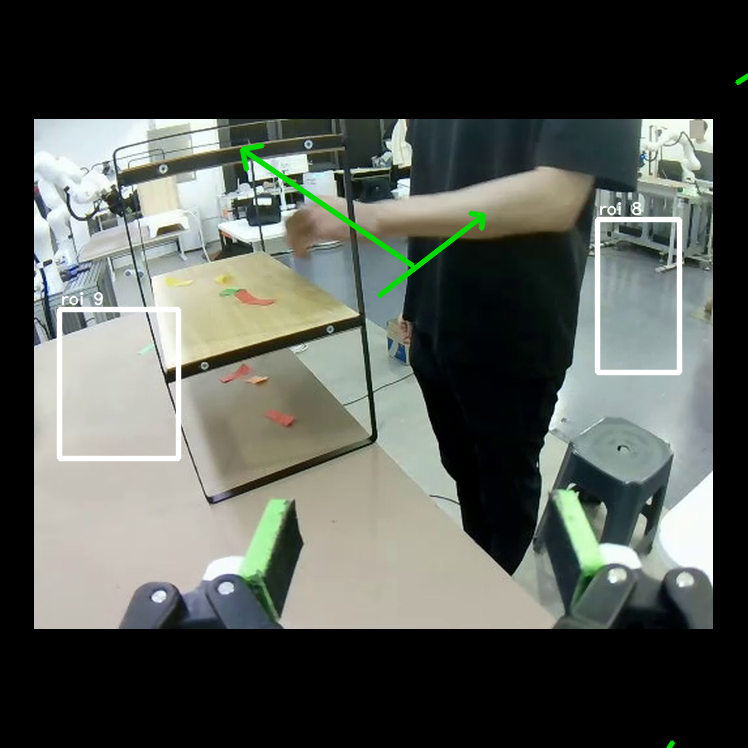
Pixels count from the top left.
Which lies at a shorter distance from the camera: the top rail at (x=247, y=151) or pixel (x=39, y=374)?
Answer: the top rail at (x=247, y=151)
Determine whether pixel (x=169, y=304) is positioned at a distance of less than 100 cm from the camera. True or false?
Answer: true
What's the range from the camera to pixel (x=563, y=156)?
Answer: 47.7 cm
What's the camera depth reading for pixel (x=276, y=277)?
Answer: 63.6 cm
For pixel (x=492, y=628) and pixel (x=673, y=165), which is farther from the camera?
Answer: pixel (x=673, y=165)
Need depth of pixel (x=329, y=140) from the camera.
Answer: 40.2 cm
